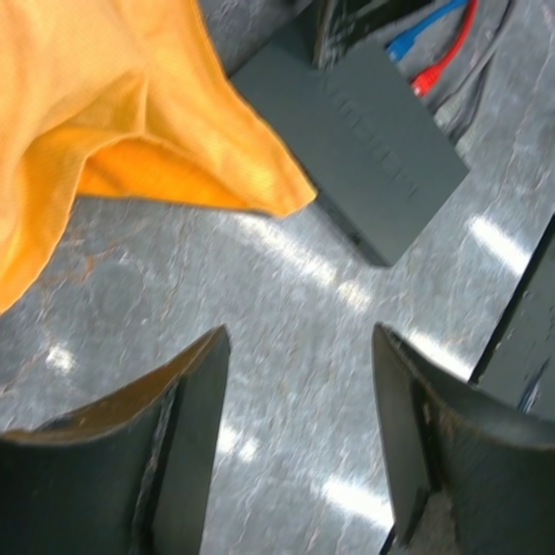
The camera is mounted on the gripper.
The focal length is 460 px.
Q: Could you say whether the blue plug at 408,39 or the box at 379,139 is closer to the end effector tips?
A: The box
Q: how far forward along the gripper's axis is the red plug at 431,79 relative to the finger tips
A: ~0.237 metres
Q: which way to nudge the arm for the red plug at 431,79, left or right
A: Right
